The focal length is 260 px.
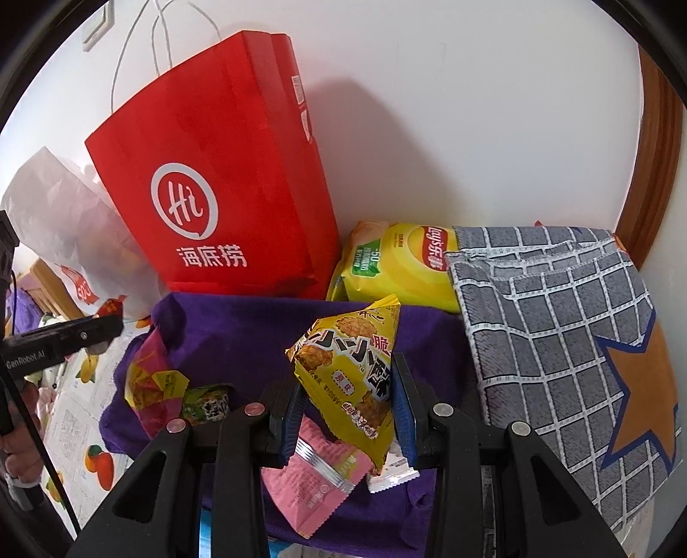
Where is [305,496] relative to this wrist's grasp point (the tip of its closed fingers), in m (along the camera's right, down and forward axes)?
(-0.029, 0.095, 0.003)

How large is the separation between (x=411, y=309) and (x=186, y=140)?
0.237m

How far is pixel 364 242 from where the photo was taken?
279 mm

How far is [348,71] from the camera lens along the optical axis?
0.657 ft

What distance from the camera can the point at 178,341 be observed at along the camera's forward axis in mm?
279

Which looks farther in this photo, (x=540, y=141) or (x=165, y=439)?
(x=540, y=141)

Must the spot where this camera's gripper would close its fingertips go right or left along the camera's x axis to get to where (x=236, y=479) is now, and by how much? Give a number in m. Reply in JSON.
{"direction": "left", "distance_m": 0.028}

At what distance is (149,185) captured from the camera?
0.599 ft

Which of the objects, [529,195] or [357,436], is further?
[529,195]

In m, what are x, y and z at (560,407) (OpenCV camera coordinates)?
(0.172, 0.093, 0.147)

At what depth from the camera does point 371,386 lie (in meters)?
0.110

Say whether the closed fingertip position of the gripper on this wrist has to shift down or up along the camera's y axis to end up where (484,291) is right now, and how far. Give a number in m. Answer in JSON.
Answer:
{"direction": "up", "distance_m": 0.037}

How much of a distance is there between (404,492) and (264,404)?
0.467ft

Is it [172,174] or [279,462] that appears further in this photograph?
[172,174]

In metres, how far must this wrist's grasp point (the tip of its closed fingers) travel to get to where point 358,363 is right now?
0.020

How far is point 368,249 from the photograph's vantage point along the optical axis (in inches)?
10.66

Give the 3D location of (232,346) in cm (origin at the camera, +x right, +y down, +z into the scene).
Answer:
(-12.6, 5.9, 26.6)

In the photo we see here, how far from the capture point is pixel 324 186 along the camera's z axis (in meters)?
0.269

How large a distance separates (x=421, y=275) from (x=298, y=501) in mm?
221

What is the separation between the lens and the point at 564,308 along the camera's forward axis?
7.76 inches

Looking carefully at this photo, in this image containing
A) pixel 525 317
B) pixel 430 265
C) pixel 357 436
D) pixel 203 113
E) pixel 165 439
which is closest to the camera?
pixel 165 439

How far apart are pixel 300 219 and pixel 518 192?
0.269 metres

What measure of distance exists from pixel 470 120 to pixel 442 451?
0.977 ft

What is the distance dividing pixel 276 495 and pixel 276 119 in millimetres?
249

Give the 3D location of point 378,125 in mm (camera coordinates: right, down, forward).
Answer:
(33, -178, 241)

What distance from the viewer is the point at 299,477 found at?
13.8cm

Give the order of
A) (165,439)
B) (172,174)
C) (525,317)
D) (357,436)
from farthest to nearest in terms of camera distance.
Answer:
1. (525,317)
2. (172,174)
3. (357,436)
4. (165,439)
